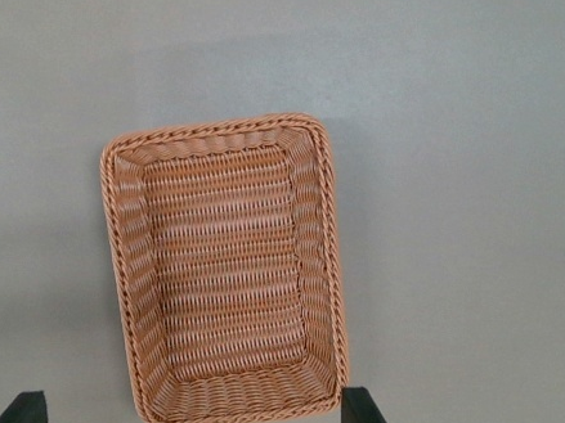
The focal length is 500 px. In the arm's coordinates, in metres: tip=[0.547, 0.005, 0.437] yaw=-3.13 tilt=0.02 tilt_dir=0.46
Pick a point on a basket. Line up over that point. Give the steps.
Basket: at (220, 215)
Where the gripper would land: (221, 222)
Offset right in the picture ≈ -0.002 m
Offset up in the picture ≈ 0.008 m
Picture right, in the arm's axes = (cos(yaw), sin(yaw)) = (cos(-3.13), sin(-3.13)) = (-1.000, -0.012)
Picture up, in the arm's axes = (-sin(yaw), cos(yaw)) = (0.012, -1.000)
Move = offset right * picture right + offset up * picture up = -0.002 * (-1.000, -0.012) + 0.008 * (0.012, -1.000) = (0.002, -0.008) m
Target = tip + move = (0.547, 0.005) + (0.002, -0.008) = (0.549, -0.003) m
Distance to move = sqrt(0.002^2 + (-0.008)^2) = 0.008 m
Lined up before the move (within 0.02 m)? 0.008 < 0.02, so yes
